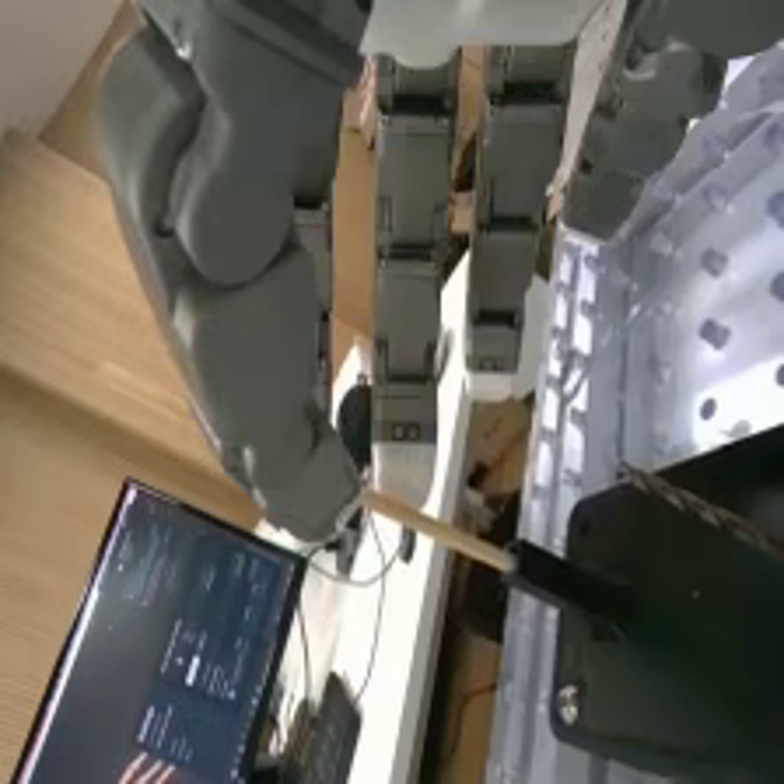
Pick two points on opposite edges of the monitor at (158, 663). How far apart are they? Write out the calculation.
True size ≈ 32.2 cm
Edge pixels: (72, 631), (269, 705)
Size in pixels = √((269 − 72)² + (705 − 631)²) = 210 px
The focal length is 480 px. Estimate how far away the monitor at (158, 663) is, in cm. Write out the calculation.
Distance from the camera = focal length × true size / size in pixels = 480 × 32.2 / 210 = 73.6 cm
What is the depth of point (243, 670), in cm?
76.9
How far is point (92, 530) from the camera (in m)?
2.293
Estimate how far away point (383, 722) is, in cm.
51.4
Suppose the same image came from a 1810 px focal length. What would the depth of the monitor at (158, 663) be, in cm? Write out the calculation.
Distance from the camera = focal length × true size / size in pixels = 1810 × 32.2 / 210 = 277.5 cm
